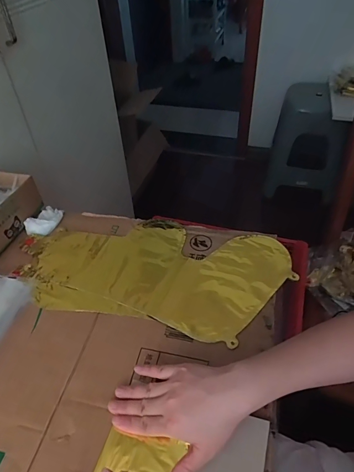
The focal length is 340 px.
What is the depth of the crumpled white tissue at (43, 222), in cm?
60.7
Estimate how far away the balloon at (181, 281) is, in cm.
53.3
